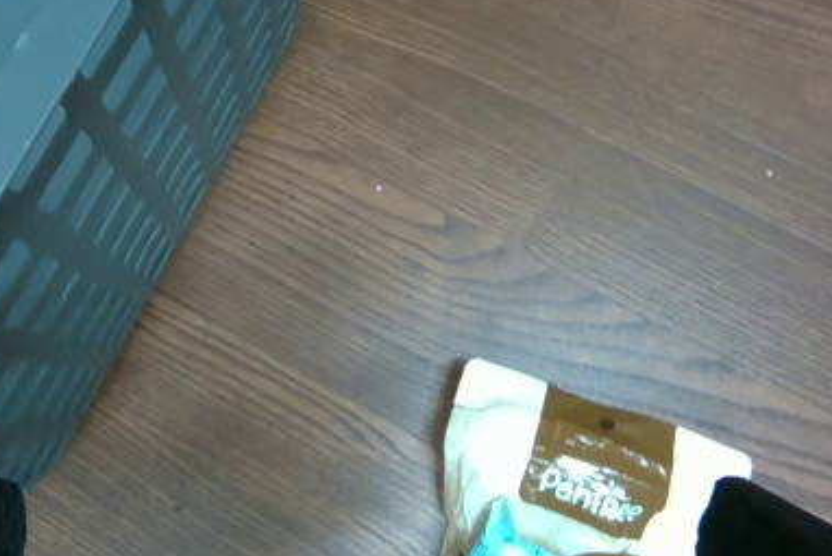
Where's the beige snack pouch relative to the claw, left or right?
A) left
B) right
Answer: B
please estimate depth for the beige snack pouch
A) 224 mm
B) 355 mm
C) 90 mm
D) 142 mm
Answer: B
